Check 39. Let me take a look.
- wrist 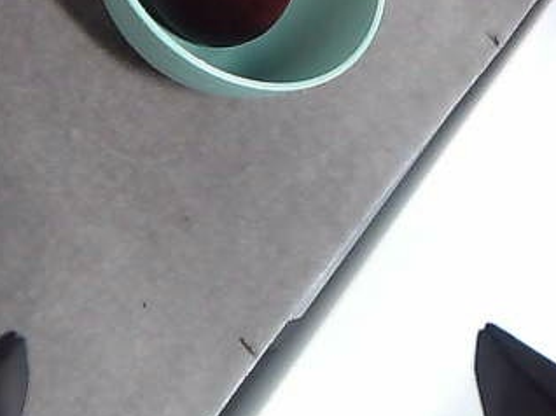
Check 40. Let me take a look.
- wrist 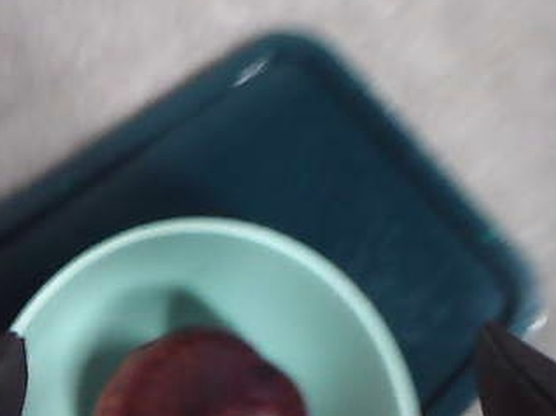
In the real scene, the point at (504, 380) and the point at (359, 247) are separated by 0.20 meters, point to point.
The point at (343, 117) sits 0.33 meters from the camera.
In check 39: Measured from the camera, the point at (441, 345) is 0.37 meters away.
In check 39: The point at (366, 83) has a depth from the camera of 0.38 meters.
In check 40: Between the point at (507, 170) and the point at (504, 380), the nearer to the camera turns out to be the point at (504, 380).
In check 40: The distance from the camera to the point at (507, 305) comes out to 0.32 meters.
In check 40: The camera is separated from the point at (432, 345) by 0.31 meters.
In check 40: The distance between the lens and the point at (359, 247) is 0.31 meters.
